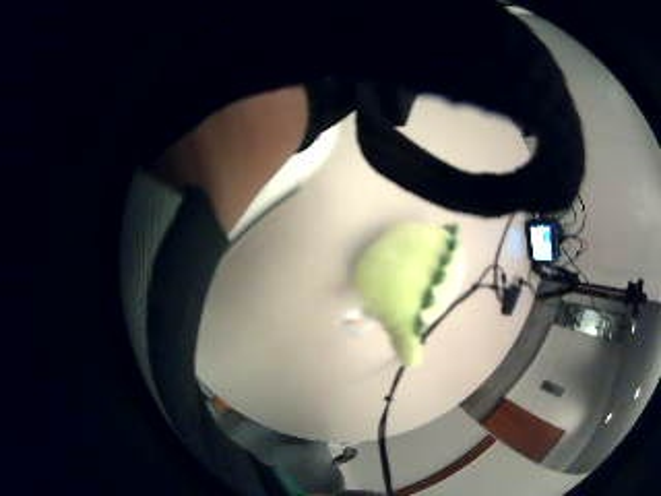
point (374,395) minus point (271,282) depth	5.9cm
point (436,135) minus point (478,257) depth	-4.7cm
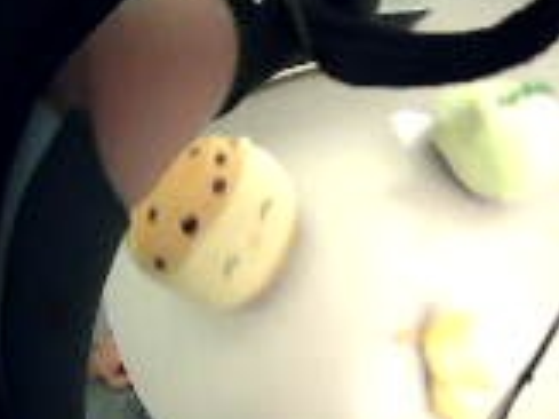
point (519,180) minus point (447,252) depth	-6.7cm
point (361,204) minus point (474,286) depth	6.8cm
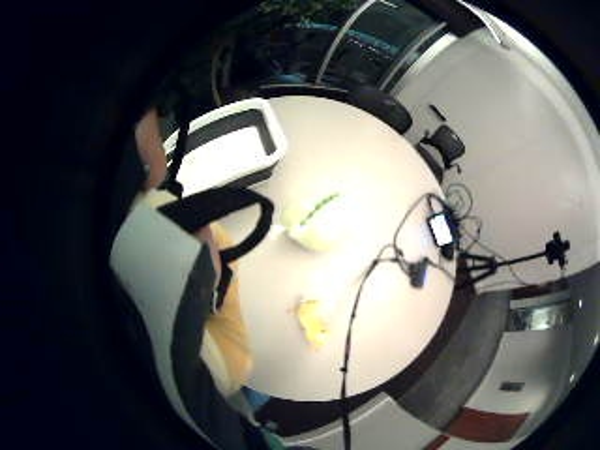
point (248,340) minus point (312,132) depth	-22.2cm
